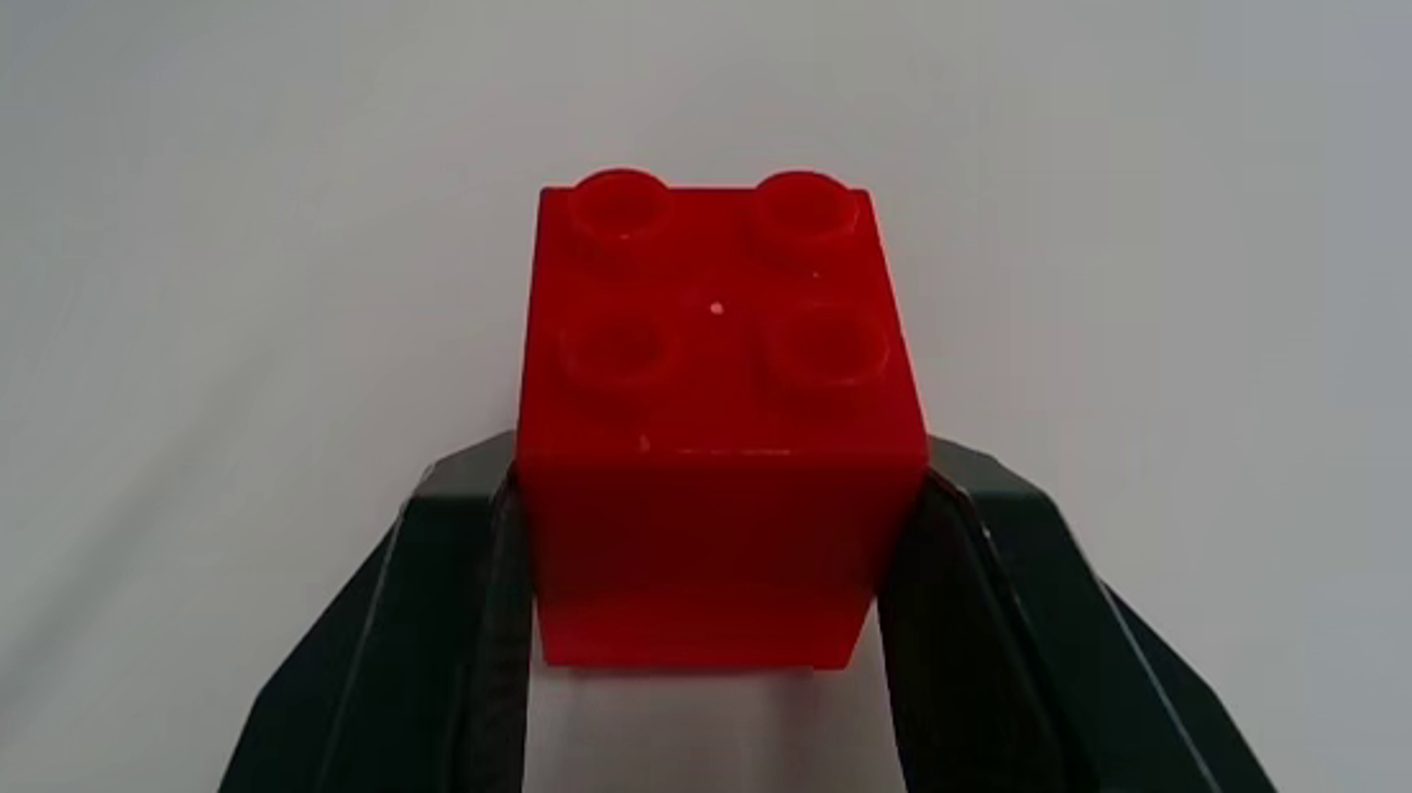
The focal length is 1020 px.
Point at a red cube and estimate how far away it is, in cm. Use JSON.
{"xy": [717, 415], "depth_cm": 7.7}
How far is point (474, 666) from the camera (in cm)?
6.3
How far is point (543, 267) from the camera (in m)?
0.089
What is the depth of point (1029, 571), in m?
0.066
